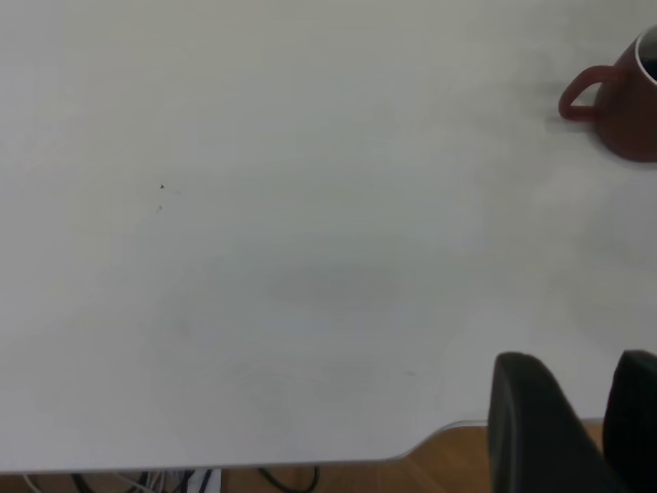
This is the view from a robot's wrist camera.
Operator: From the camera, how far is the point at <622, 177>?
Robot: 540 mm.
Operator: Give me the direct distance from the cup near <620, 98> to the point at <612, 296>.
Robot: 161 mm.
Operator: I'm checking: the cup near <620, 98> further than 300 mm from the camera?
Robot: Yes.
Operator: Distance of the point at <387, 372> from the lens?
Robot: 468 mm.
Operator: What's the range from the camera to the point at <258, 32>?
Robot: 609 mm.
